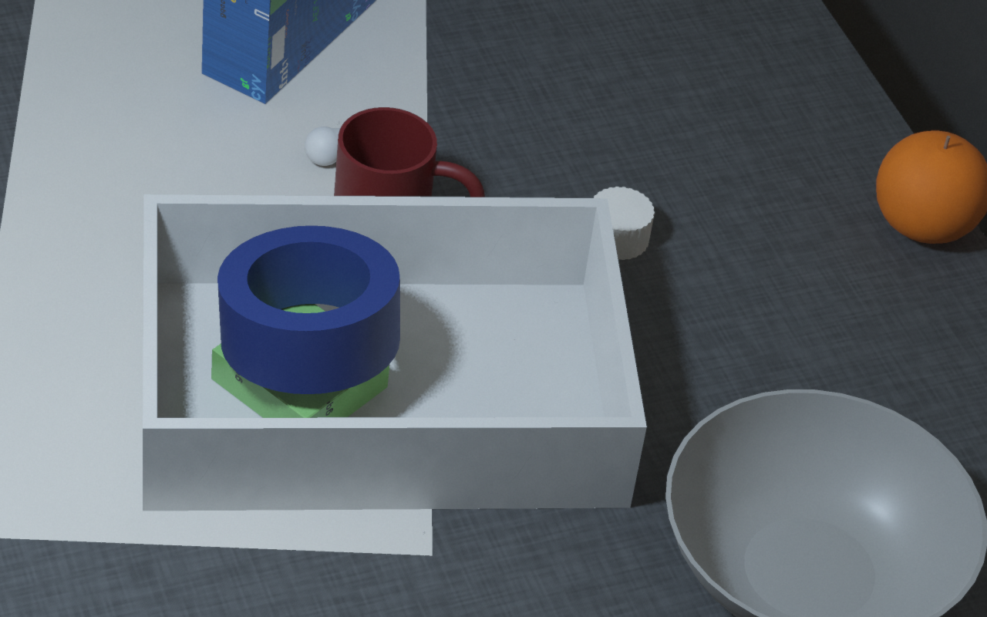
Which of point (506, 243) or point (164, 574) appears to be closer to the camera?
point (164, 574)

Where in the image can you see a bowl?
(824, 510)

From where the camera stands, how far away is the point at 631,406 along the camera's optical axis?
1.606 meters

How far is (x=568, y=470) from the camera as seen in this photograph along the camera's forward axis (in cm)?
161.7

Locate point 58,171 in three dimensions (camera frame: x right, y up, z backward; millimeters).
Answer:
(-296, 93, -1811)

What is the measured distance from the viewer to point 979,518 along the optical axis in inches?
62.60

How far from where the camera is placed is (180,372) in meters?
1.688

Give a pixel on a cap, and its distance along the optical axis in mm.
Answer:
(629, 220), 1791 mm

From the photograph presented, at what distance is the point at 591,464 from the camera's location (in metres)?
1.615

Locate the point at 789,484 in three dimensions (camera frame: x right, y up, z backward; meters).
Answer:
(0.185, -0.110, -1.658)

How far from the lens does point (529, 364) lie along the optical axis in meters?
1.722

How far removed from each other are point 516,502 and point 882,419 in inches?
9.17

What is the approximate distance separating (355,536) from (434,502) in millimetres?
54

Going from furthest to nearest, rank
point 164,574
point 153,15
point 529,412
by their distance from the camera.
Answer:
point 153,15 → point 529,412 → point 164,574

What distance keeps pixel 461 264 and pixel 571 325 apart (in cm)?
8.3

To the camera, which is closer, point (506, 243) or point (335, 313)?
point (335, 313)

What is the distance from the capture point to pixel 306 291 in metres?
1.691

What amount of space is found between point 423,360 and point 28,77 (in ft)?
1.247

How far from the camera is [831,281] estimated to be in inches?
71.15
